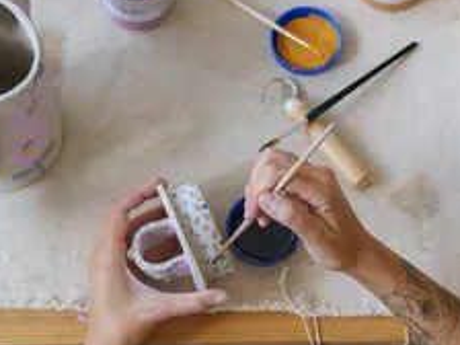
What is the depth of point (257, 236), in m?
0.960
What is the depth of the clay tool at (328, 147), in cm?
98.4
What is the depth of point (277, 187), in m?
0.902
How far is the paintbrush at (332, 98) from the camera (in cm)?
100.4
